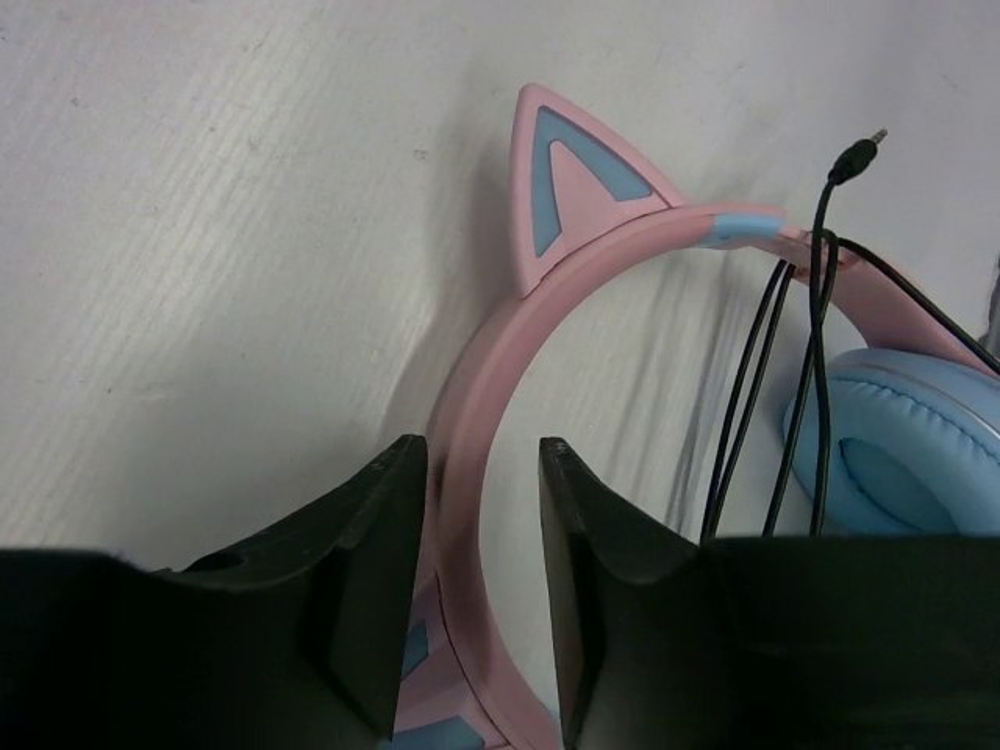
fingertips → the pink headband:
69 mm
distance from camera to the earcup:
176 mm
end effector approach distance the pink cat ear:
58 mm
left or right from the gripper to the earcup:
right
